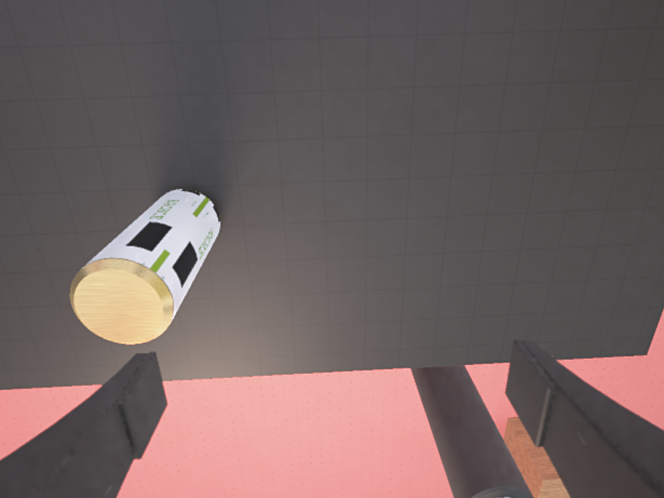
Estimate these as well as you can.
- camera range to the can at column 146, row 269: 20.6 centimetres
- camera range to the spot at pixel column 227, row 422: 163.6 centimetres
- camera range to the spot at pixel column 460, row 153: 32.2 centimetres
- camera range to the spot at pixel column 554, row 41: 29.1 centimetres
